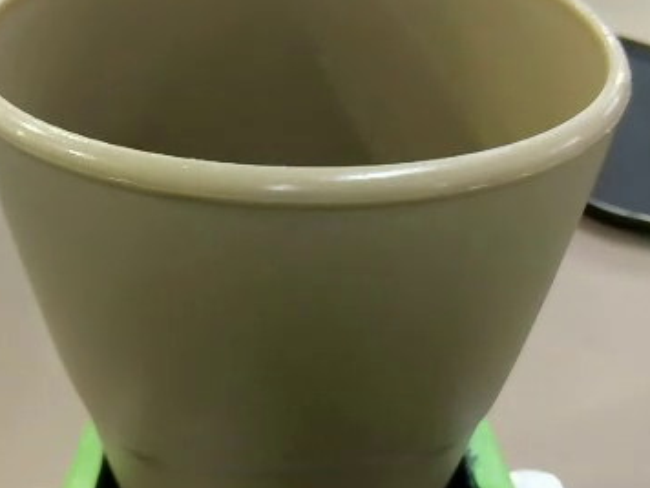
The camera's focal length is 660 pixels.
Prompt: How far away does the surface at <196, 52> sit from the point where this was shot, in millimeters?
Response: 109 mm

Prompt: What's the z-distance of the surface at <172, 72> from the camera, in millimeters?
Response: 108 mm

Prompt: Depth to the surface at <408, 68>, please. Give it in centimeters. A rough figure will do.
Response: 11 cm

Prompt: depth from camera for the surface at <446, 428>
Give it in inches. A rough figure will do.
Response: 3 in

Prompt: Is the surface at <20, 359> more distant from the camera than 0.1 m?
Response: yes

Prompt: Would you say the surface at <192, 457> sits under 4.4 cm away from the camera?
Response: no

